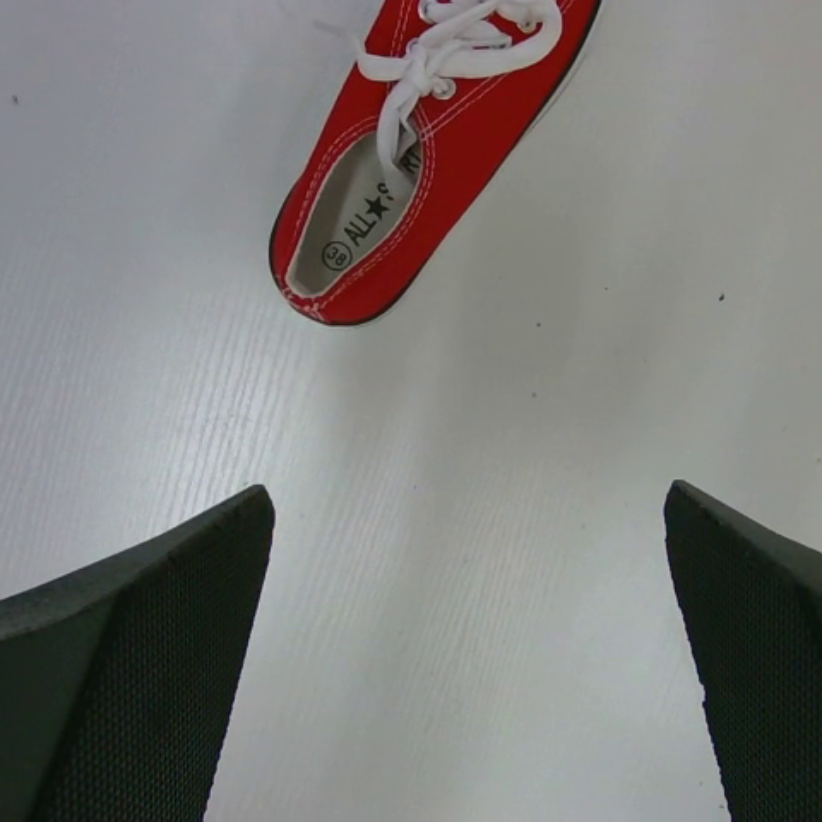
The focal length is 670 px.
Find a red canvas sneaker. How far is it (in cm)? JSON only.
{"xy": [451, 81], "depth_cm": 26.1}
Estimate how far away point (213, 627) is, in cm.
11.5
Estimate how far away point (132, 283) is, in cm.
30.1
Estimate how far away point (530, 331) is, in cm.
33.5
